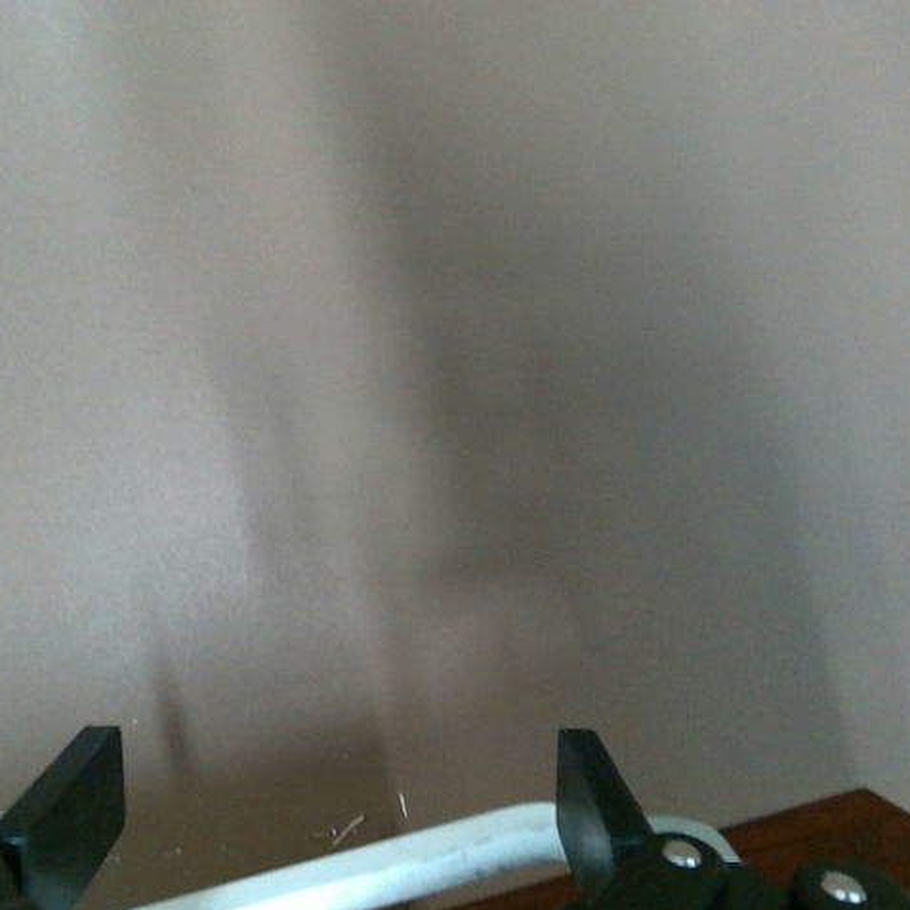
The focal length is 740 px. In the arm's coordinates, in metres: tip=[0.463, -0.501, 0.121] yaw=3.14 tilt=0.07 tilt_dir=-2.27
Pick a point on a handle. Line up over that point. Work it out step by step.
Handle: at (401, 861)
Where the gripper would land: (348, 612)
Gap right in the picture ≈ 0.013 m
Gap up in the picture ≈ -0.022 m
Picture right, in the arm's axes = (cos(yaw), sin(yaw)) = (cos(3.14), sin(3.14)) = (-1.000, 0.002)
Picture up, in the arm's axes = (-sin(yaw), cos(yaw)) = (-0.002, -1.000)
Move = gap right × picture right + gap up × picture up = 0.013 × (-1.000, 0.002) + (-0.022) × (-0.002, -1.000) = (-0.013, 0.022) m
Goal = tip + move = (0.463, -0.501) + (-0.013, 0.022) = (0.450, -0.479) m
Length of the move = √((-0.013)² + 0.022²) = 0.026 m
Lined up already (within 0.02 m)? 0.026 ≥ 0.02, so no
